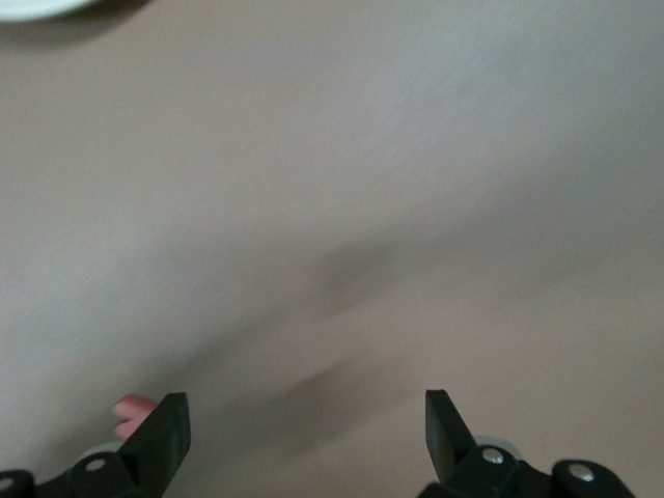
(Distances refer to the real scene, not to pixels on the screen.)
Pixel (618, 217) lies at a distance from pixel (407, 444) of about 18.1 cm.
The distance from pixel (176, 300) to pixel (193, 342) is 2.7 cm.
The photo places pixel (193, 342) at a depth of 23.5 cm.
